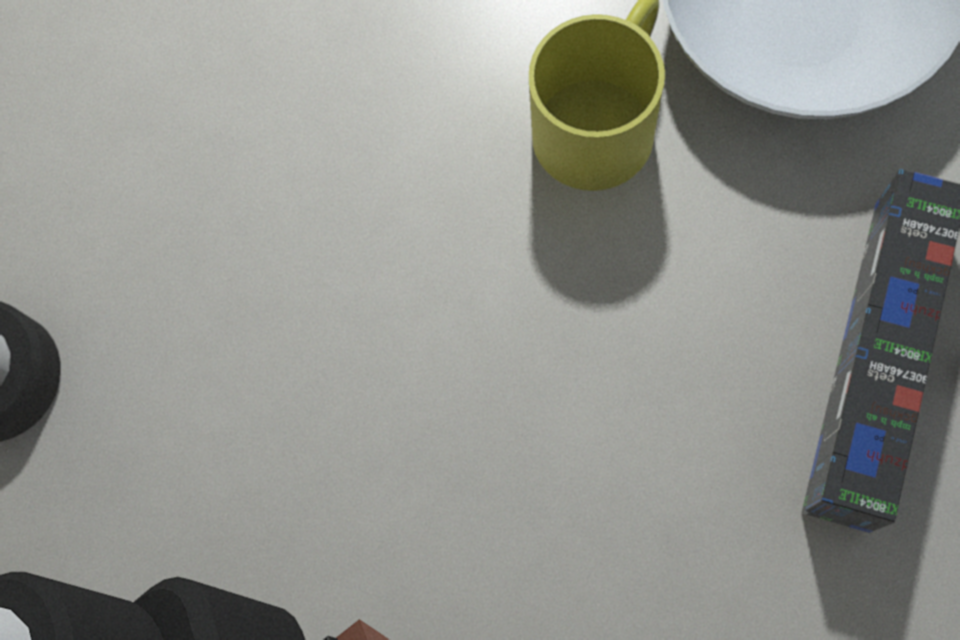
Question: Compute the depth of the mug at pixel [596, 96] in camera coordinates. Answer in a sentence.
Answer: Relative to the camera, the mug at pixel [596, 96] sits at a depth of 0.728 meters.

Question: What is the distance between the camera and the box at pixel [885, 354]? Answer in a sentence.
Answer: From where the picture was taken, the box at pixel [885, 354] is about 0.622 meters away.

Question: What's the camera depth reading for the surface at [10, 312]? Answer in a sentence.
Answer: Seen from the camera, the surface at [10, 312] lies at a depth of 0.682 meters.

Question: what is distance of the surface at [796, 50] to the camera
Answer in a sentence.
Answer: Measured from the camera, the surface at [796, 50] is 0.728 meters away.

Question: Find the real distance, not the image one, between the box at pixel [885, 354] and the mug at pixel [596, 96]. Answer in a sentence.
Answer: The vector from the box at pixel [885, 354] to the mug at pixel [596, 96] has a length of 0.235 meters.

